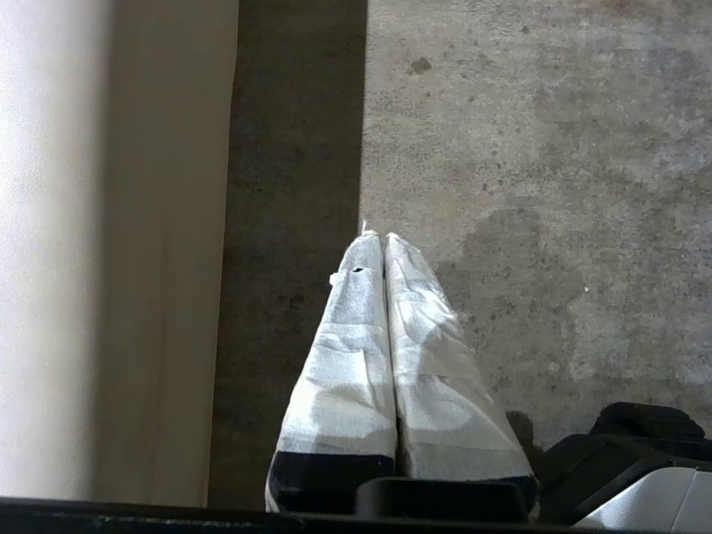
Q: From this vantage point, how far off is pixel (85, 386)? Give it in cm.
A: 17.9
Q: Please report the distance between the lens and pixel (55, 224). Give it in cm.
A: 17.2
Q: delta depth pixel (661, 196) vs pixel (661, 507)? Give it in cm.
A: 27.0
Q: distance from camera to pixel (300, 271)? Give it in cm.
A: 59.5
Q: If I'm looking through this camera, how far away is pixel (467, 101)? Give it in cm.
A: 61.3
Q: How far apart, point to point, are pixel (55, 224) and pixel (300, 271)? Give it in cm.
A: 42.5
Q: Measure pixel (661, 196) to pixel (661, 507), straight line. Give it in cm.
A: 40.7
